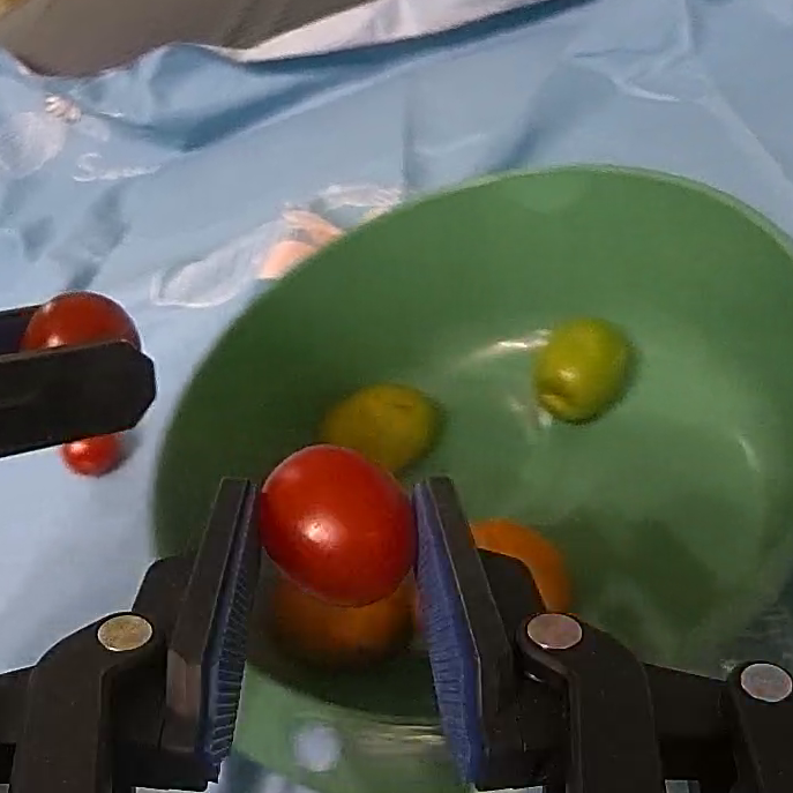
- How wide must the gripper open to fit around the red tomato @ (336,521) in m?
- 0.028 meters
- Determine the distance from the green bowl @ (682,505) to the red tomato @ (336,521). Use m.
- 0.153 meters
